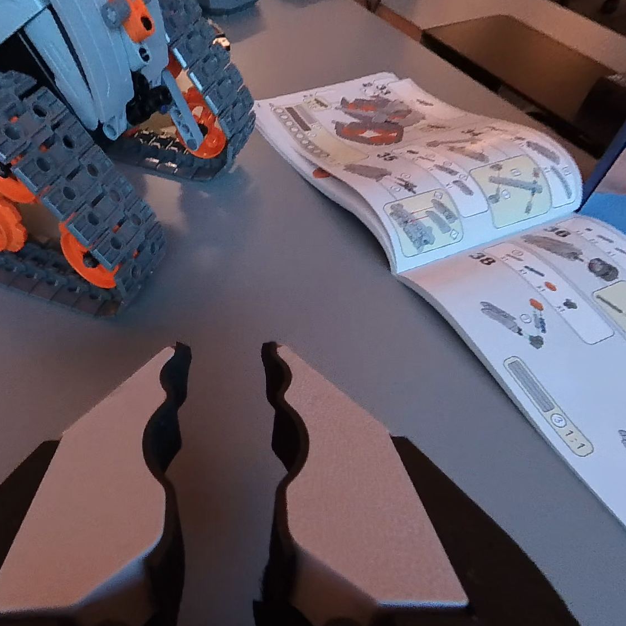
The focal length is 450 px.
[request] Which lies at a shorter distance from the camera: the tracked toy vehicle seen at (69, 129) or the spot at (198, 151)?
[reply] The tracked toy vehicle seen at (69, 129).
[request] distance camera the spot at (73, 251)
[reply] 191 mm.
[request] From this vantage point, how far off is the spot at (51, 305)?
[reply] 199 mm.
